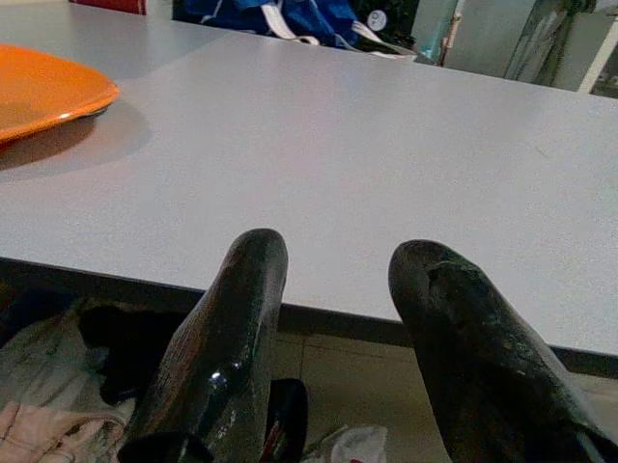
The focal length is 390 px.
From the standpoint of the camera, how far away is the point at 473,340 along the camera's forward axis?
6.4 centimetres

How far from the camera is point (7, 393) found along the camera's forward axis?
1.828 feet

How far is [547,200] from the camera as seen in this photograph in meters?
0.297

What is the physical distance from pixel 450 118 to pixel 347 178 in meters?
0.242

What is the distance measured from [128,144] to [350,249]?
17.5 centimetres

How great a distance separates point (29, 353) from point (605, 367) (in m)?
0.722

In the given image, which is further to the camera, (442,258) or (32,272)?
(32,272)

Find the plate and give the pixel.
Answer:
(43, 89)

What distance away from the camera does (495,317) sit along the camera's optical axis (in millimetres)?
65

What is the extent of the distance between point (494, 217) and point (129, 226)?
0.224 m

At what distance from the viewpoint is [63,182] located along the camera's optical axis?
22.1cm

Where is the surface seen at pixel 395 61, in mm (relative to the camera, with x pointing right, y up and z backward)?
(161, 309, -730)

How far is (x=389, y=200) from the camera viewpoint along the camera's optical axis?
258mm

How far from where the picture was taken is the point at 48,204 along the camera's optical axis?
20.3cm

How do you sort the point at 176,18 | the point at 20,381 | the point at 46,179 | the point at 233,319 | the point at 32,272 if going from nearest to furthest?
the point at 233,319
the point at 32,272
the point at 46,179
the point at 20,381
the point at 176,18

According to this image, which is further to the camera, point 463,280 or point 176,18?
point 176,18

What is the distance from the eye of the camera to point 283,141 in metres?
0.314

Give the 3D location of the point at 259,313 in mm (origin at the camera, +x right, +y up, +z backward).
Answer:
(-9, -15, -66)
